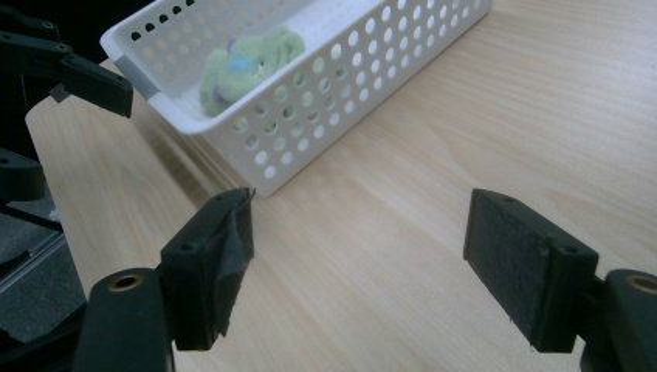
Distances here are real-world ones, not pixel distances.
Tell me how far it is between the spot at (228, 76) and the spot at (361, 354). Around 8.9 inches, point to point.
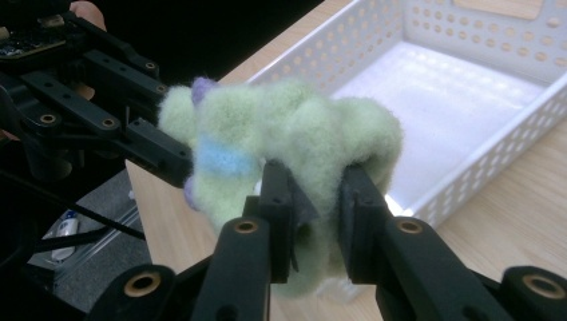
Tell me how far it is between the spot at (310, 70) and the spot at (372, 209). Around 10.9 inches, point to point.
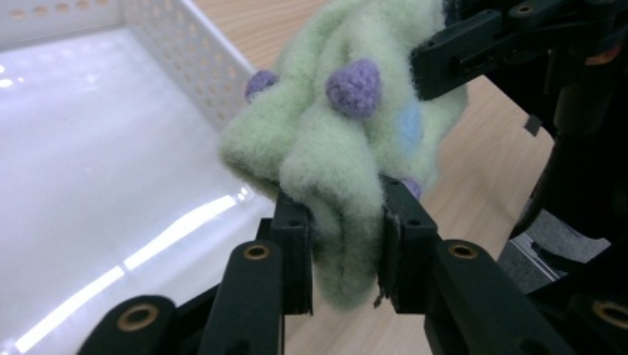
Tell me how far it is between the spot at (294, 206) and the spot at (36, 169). Around 8.5 inches, point to point.
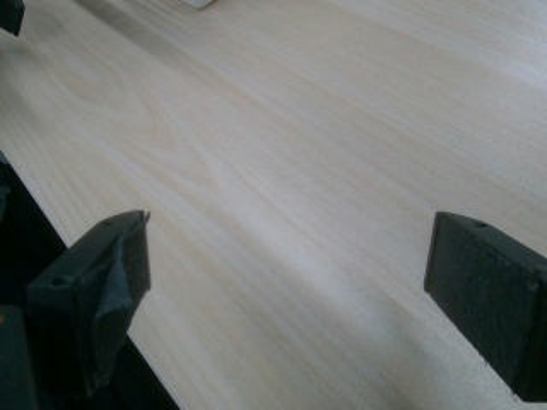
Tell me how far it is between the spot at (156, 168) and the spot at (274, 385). Around 4.2 inches, point to point.
